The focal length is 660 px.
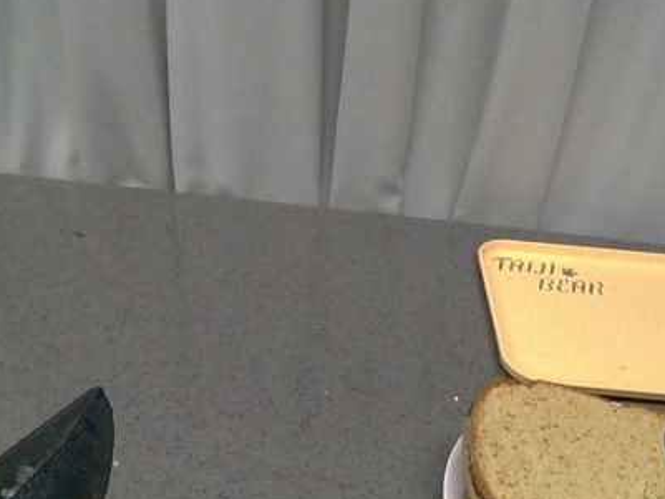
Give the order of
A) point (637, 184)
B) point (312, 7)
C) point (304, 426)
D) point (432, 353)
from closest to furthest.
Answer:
point (304, 426) < point (432, 353) < point (312, 7) < point (637, 184)

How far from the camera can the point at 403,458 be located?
44.5 centimetres

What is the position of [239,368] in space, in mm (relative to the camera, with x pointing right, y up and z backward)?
(-73, -94, -517)

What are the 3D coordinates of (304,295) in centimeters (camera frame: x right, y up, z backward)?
(-2.6, -4.4, -61.4)

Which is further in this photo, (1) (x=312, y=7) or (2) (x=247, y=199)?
(2) (x=247, y=199)

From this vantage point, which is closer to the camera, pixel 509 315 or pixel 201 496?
pixel 201 496

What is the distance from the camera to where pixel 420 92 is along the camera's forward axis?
0.693 metres

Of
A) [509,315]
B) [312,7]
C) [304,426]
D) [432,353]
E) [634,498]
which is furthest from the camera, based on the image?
[312,7]

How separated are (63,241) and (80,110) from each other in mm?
162

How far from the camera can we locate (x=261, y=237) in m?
0.704

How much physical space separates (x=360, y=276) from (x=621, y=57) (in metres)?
0.329

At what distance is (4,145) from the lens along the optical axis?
797mm

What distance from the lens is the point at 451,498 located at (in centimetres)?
38.1

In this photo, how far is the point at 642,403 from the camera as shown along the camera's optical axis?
51.6cm

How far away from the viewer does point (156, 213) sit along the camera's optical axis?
0.738 meters

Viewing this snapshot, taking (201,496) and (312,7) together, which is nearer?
(201,496)

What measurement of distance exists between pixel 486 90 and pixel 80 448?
65.1 centimetres

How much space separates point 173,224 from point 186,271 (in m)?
0.097

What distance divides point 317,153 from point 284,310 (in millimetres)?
221

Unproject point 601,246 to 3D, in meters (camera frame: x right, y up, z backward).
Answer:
(0.294, 0.003, -0.729)

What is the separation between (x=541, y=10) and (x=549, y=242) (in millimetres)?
239

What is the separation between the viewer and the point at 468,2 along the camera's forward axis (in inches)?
25.34

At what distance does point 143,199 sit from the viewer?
76.5 centimetres
